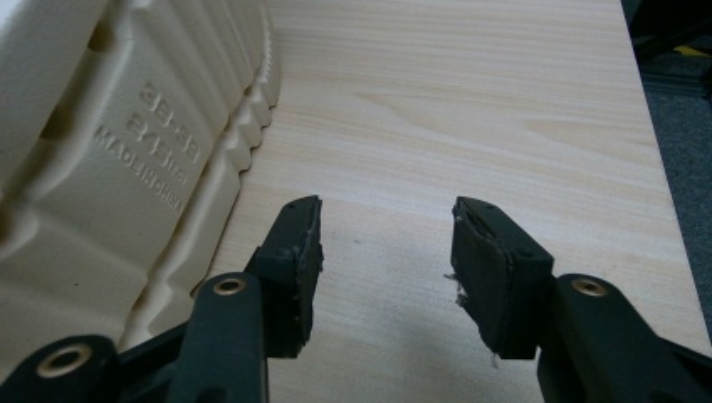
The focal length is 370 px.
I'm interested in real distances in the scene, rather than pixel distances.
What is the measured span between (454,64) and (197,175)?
6.04 inches

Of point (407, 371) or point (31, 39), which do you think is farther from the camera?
point (407, 371)

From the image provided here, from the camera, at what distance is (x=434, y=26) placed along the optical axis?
0.234 meters

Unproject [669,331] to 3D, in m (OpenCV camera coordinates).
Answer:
(0.105, 0.044, 0.121)

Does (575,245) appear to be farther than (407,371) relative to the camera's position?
Yes

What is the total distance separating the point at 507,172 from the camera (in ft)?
0.534

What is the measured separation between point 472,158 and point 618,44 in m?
0.128

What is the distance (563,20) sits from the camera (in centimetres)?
22.7

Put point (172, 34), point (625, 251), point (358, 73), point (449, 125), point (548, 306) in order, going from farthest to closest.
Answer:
point (358, 73), point (449, 125), point (625, 251), point (172, 34), point (548, 306)

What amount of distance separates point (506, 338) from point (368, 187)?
0.099 metres

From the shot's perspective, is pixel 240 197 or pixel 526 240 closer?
pixel 526 240

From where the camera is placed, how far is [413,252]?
0.144 metres

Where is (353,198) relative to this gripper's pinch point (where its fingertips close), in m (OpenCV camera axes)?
(-0.010, -0.008, 0.048)

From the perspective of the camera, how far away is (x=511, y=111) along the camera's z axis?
0.184 meters

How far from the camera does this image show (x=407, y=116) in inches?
7.38

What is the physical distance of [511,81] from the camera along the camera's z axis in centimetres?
19.8

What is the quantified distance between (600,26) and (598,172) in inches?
4.74

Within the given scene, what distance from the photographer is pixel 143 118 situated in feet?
0.353

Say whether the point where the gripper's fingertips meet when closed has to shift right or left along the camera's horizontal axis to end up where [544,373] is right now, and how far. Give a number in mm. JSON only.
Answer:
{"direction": "right", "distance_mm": 28}

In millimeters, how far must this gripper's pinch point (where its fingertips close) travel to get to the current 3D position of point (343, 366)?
51

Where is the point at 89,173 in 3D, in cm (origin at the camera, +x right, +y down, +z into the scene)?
(-6.8, -0.7, 9.3)

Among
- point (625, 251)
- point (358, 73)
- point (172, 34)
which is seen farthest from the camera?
point (358, 73)

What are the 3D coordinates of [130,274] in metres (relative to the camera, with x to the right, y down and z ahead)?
(-0.068, 0.022, 0.109)

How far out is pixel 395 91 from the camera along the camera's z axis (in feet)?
0.652

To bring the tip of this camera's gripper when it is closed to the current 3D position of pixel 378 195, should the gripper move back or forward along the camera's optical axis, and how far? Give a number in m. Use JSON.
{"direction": "forward", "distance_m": 0.048}

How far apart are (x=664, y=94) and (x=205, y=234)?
1275mm

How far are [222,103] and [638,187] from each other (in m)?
0.178
